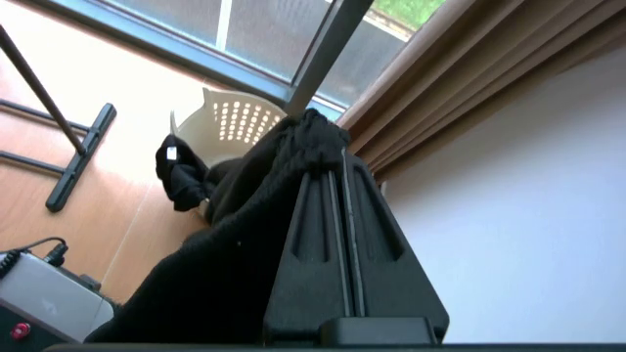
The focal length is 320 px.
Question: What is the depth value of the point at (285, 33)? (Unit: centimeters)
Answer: About 117.8 cm from the camera.

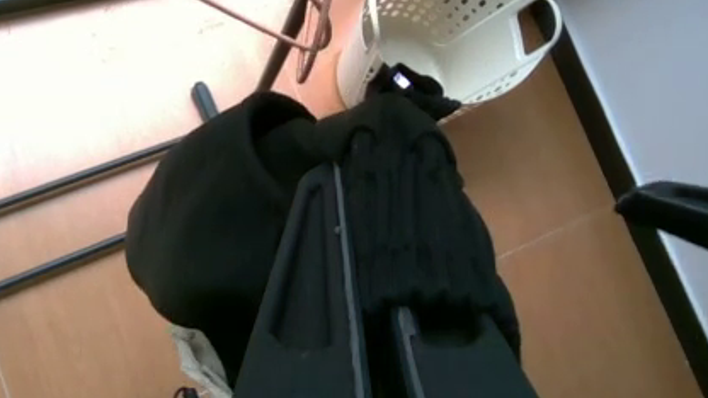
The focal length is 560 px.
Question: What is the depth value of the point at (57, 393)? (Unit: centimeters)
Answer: About 106.4 cm from the camera.

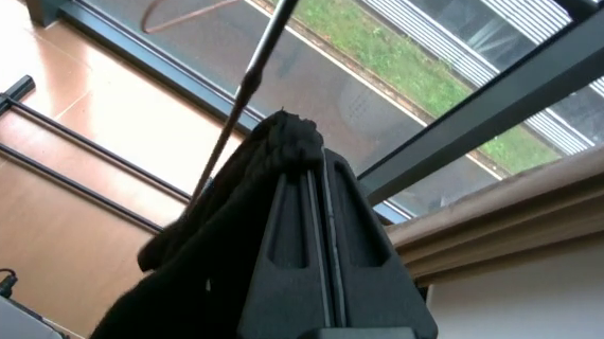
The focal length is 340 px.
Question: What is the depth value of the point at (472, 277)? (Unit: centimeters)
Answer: About 132.7 cm from the camera.

